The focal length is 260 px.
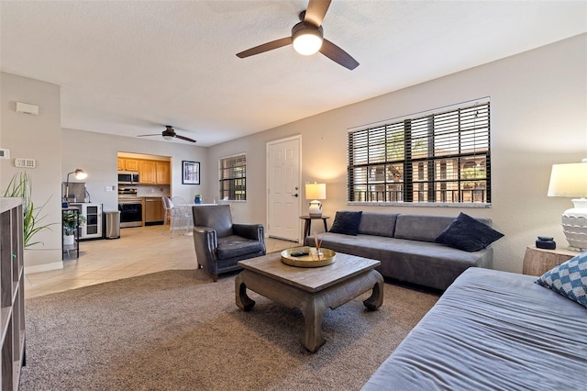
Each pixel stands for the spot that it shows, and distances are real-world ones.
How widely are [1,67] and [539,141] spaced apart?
6.10 metres

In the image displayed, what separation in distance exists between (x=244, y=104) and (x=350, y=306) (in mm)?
3450

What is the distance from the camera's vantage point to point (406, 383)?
0.77m

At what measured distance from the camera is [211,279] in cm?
296

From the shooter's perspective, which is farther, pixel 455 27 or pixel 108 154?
pixel 108 154

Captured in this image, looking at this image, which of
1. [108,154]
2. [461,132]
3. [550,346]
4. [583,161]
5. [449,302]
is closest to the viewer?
[550,346]

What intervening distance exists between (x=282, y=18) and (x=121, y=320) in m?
2.82

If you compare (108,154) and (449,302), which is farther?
(108,154)

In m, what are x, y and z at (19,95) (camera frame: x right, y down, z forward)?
(-3.46, -1.26, 3.24)

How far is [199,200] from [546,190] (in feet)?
19.3

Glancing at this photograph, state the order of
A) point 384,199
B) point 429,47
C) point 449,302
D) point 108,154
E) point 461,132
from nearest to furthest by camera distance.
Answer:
point 449,302 < point 429,47 < point 461,132 < point 384,199 < point 108,154

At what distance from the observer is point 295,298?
170cm

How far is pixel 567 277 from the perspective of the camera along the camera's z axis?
1365mm

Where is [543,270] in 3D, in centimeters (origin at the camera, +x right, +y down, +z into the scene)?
(206, 62, 211)

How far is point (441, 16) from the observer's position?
7.18ft

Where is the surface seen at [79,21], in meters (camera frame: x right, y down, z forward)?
(-1.87, -1.52, 2.24)

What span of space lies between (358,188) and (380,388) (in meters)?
3.66

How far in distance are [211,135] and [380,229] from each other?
15.8 feet

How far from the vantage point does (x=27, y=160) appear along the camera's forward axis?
3264mm

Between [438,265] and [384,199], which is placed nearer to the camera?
[438,265]

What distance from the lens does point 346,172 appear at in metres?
4.35

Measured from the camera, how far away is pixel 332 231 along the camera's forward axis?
12.7 ft

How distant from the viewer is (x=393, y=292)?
103 inches
